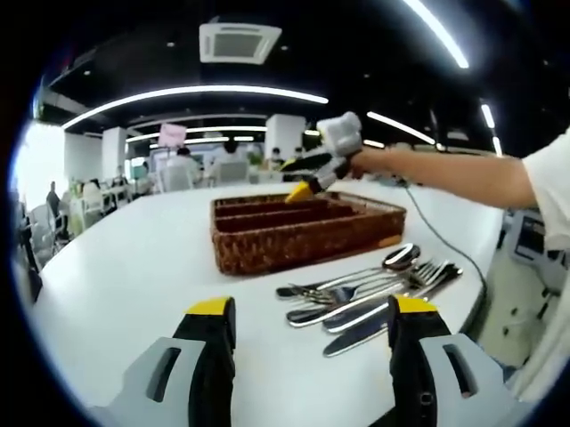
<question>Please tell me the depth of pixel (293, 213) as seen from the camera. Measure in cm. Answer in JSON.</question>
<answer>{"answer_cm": 32}</answer>
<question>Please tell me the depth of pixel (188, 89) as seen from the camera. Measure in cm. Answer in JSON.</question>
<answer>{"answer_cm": 231}</answer>
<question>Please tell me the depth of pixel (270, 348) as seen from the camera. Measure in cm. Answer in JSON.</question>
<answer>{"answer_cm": 11}</answer>
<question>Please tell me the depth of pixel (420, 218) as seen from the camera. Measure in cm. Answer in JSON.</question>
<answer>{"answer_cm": 47}</answer>
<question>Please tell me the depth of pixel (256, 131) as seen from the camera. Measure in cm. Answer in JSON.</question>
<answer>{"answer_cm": 410}</answer>
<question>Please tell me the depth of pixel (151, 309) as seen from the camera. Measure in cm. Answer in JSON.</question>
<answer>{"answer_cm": 13}</answer>
